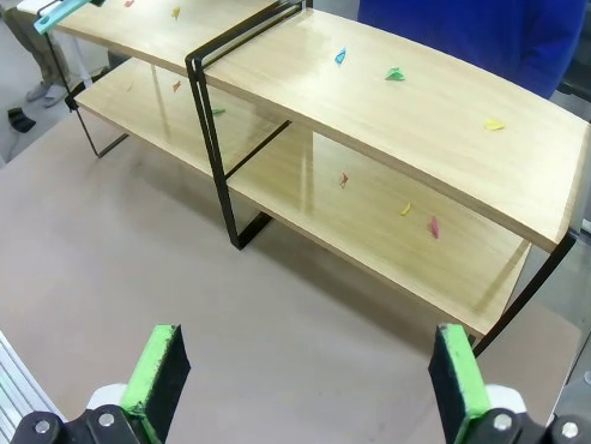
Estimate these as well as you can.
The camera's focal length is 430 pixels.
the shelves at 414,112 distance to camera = 40.0 cm
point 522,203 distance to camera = 33.1 cm
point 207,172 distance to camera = 60.9 cm
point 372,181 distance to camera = 59.0 cm
